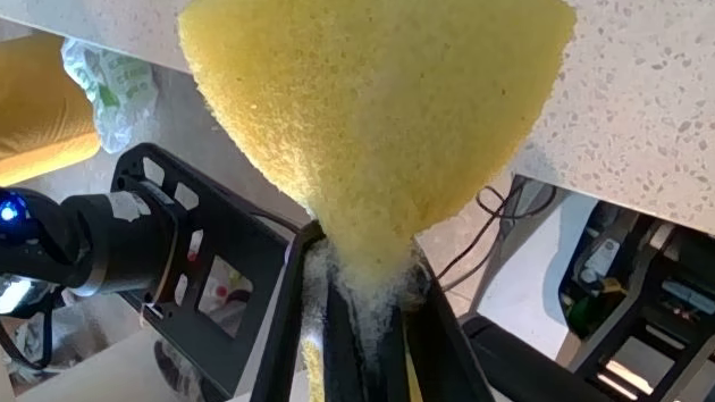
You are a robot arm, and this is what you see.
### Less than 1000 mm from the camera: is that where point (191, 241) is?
yes

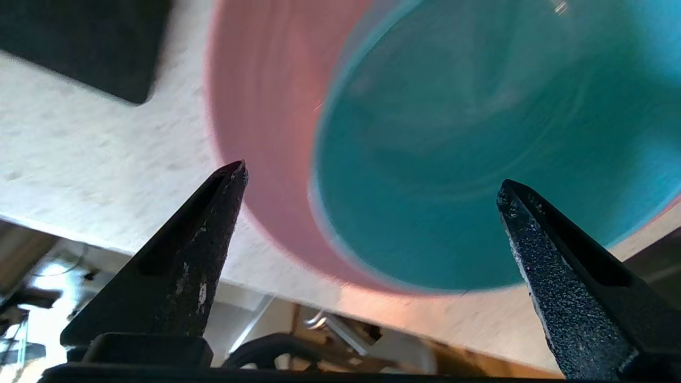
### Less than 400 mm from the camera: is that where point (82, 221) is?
yes

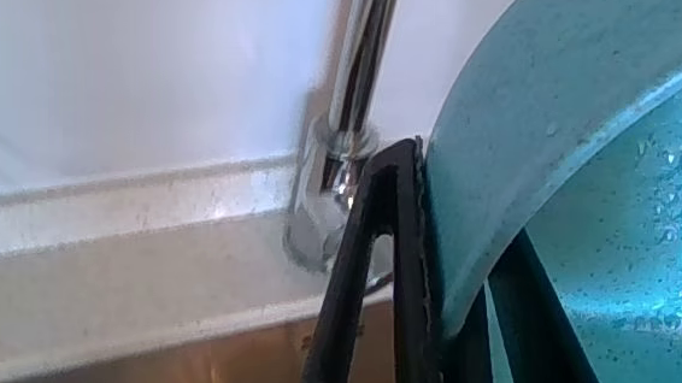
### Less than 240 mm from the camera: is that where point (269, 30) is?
no

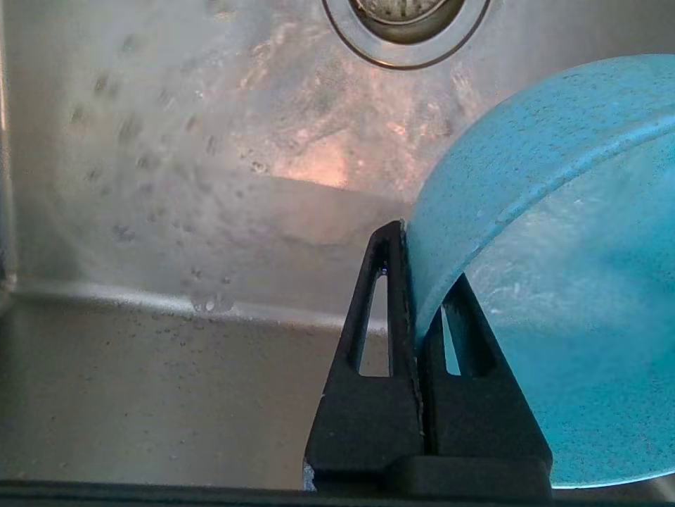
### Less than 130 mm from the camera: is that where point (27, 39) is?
no

